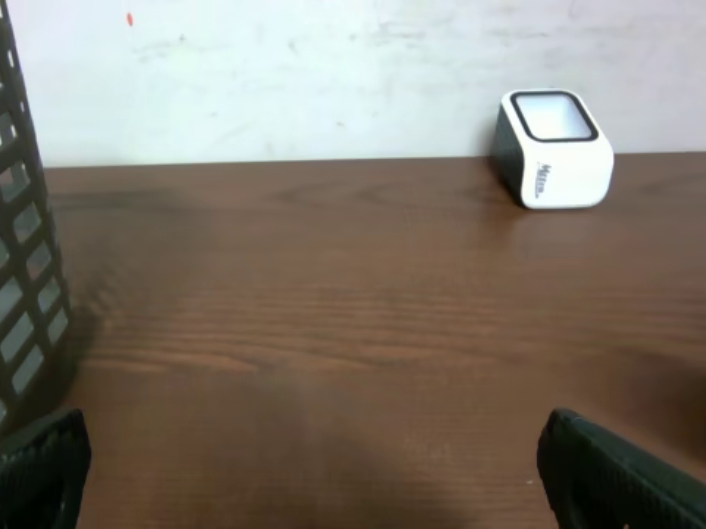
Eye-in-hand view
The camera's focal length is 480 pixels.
| the scanner near (555, 152) vs pixel (136, 127) nearer | The scanner near (555, 152) |
| 3D dist the scanner near (555, 152) to pixel (431, 469) | 33 cm |
| spatial distance pixel (452, 500) to pixel (96, 328) | 26 cm |
| distance from camera to pixel (286, 134) | 57 cm |
| pixel (96, 328) vs pixel (431, 469) nearer | Pixel (431, 469) |
| shallower of pixel (581, 34) and pixel (674, 387) | Pixel (674, 387) |
